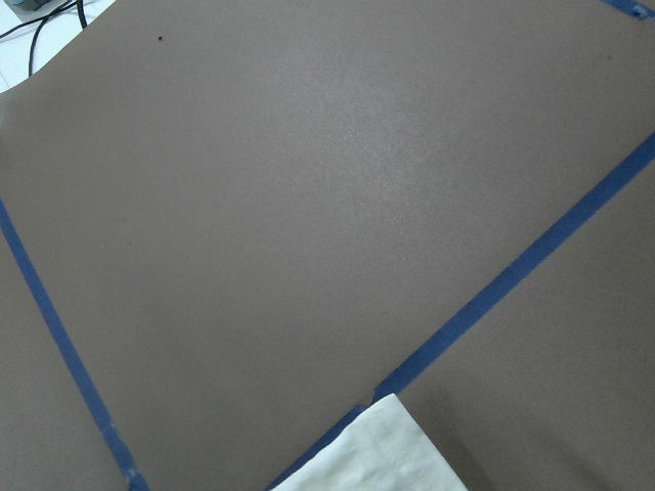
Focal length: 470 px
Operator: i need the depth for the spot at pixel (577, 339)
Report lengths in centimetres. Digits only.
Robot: 22.9
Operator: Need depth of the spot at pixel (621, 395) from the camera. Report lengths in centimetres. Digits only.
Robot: 21.6
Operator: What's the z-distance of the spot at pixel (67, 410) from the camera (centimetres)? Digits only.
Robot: 29.8
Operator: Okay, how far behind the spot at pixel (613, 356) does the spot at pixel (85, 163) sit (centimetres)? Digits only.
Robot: 14.3
